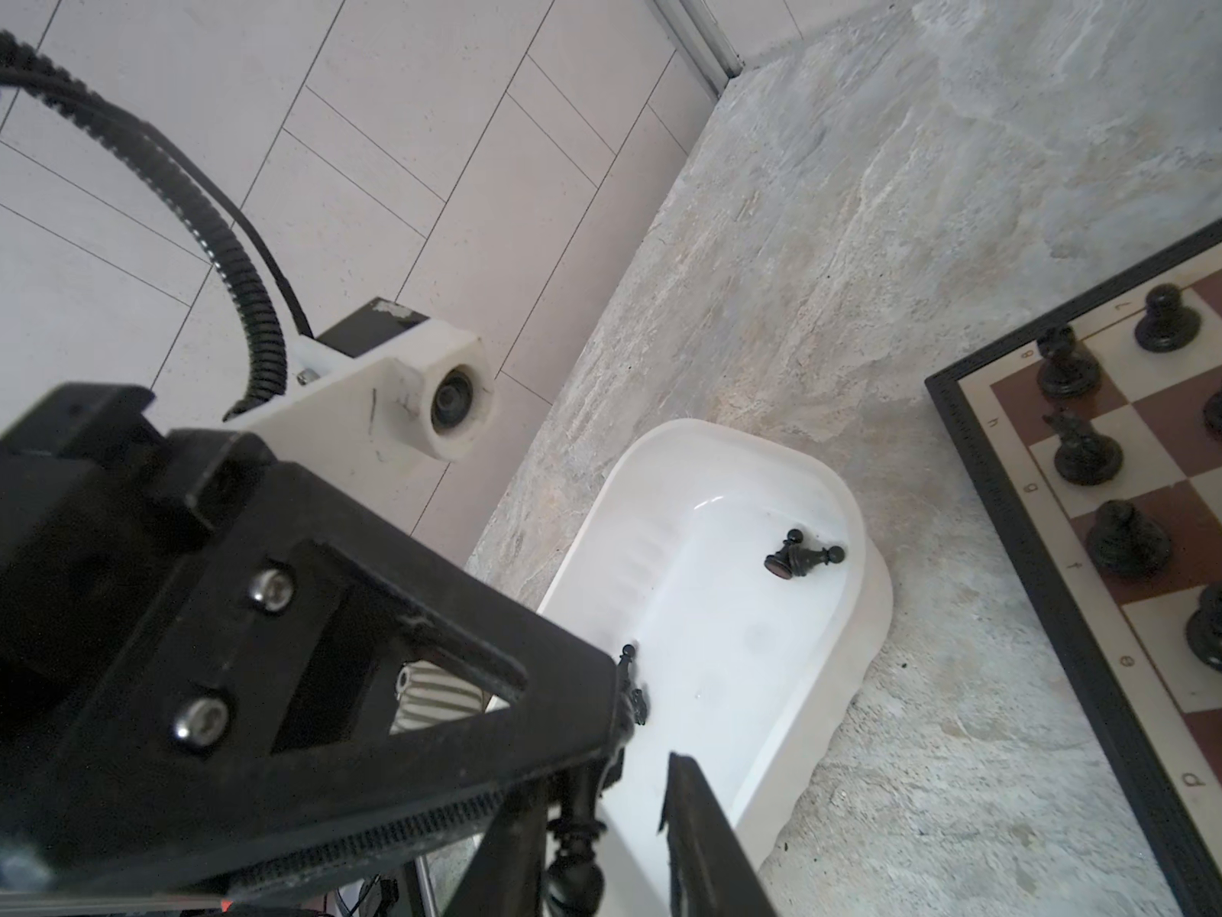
**Question:** With the white tub located at <756, 647> as the reference, is the black pawn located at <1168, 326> to its left or right in the image?
[A] right
[B] left
**Answer:** [A]

**Question:** Would getting the black pawn to the white tub located at <756, 647> involve moving it closer to the camera or farther from the camera?
[A] farther
[B] closer
**Answer:** [A]

**Question:** Is the board located at <1133, 679> positioned on the right or on the left of the white tub located at <756, 647>, as seen in the image?
[A] right
[B] left
**Answer:** [A]

**Question:** Depth check: is the white tub located at <756, 647> closer to or farther from the camera than the board located at <1133, 679> is? Select closer or farther.
[A] farther
[B] closer
**Answer:** [A]

**Question:** Can you tell me if the black pawn is narrow enough for a gripper that opens to 3.2 cm?
[A] No
[B] Yes
**Answer:** [B]

**Question:** In the frame, which way do you look from the white tub located at <756, 647> to find the black pawn: down or up?
[A] down
[B] up
**Answer:** [B]

**Question:** Which direction in the image, down or up, should the black pawn be moved toward the board located at <1133, 679>?
[A] down
[B] up
**Answer:** [A]

